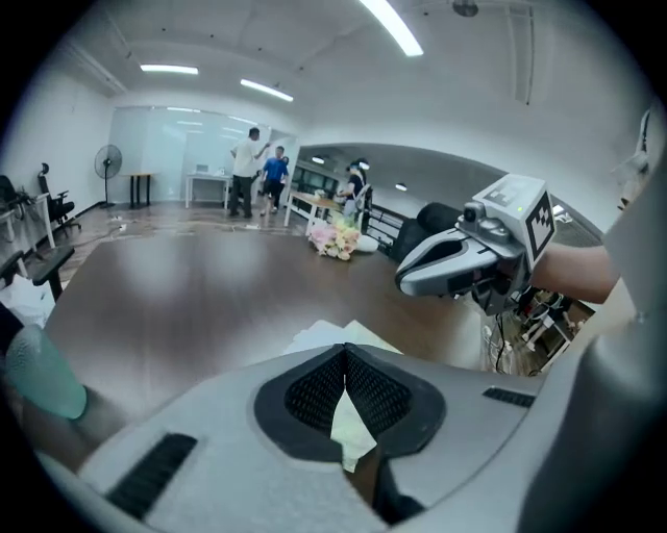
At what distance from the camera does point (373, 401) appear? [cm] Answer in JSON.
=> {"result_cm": 6.8}
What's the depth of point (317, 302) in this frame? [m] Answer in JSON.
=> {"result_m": 0.357}
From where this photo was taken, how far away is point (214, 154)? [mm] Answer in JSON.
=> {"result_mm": 2770}
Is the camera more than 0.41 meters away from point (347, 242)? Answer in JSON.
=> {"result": true}
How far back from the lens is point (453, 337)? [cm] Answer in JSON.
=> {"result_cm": 37.6}
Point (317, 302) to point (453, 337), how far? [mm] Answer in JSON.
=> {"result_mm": 404}
